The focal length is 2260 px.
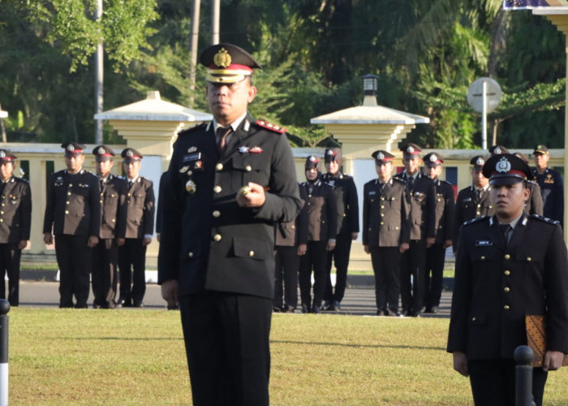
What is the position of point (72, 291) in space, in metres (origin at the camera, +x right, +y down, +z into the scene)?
(-2.58, 1.08, 27.53)

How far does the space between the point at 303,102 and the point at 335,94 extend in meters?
1.06

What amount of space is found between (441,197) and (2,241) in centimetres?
544

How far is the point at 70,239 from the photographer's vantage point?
1092 inches

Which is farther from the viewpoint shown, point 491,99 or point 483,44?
point 483,44

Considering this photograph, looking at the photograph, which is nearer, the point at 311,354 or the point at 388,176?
the point at 311,354

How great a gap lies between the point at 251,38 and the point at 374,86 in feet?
136

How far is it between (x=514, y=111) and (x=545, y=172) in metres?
32.2

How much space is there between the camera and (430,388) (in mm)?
16687

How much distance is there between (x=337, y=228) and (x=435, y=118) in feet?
130

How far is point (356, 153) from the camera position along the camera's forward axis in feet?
109

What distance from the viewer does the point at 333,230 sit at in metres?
27.7

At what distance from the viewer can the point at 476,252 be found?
37.6 feet

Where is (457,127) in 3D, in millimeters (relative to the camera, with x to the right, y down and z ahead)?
(5246, -2297, 68293)

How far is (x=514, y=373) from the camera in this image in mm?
11218

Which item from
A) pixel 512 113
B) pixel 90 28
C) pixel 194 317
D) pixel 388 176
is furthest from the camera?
pixel 512 113

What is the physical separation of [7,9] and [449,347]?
2394 inches

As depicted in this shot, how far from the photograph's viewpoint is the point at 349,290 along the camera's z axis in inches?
1322

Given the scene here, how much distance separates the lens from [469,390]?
1669cm

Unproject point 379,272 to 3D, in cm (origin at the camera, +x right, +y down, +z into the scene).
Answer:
(114, 83, 2702)

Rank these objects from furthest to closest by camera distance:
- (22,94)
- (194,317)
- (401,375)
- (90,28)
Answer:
(22,94), (90,28), (401,375), (194,317)

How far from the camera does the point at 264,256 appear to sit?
10.8 meters
